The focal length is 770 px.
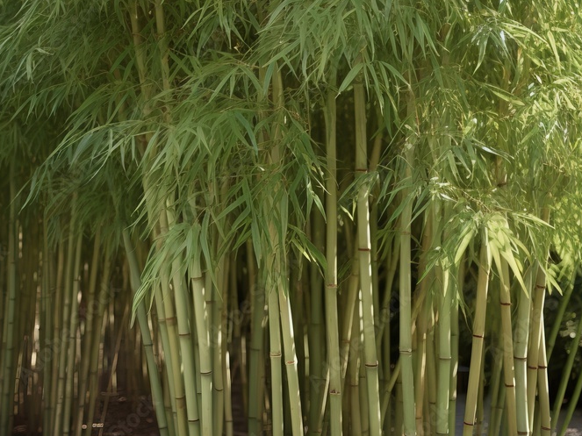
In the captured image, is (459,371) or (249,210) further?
(459,371)

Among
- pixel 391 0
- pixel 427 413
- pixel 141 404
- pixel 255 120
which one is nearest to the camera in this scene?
pixel 391 0

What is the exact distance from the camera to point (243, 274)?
507cm

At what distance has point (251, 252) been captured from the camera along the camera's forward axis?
3.29 metres

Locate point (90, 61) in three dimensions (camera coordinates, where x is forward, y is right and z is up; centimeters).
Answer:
(266, -70, 54)

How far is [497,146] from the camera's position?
2460mm

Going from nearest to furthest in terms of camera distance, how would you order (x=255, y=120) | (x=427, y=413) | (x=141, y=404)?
(x=255, y=120) < (x=427, y=413) < (x=141, y=404)

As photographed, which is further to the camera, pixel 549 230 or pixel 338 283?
pixel 338 283

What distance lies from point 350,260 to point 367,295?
0.51m

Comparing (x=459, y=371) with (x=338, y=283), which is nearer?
(x=338, y=283)

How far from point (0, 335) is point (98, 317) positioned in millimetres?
861

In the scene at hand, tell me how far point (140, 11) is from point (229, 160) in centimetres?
71

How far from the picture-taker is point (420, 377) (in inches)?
112

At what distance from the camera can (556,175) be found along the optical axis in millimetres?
2426

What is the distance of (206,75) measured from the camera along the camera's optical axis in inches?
89.8

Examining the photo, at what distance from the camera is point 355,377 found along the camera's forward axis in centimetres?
294

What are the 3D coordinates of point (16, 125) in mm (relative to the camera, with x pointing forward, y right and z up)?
(3180, -1140, 386)

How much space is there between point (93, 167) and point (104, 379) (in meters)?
3.58

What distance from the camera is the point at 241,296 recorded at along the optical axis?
19.8ft

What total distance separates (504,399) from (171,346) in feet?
4.31

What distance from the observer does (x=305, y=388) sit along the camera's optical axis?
3.50 m

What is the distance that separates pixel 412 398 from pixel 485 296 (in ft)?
1.33

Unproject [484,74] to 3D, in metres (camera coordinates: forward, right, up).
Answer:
(2.57, 0.65, 0.48)
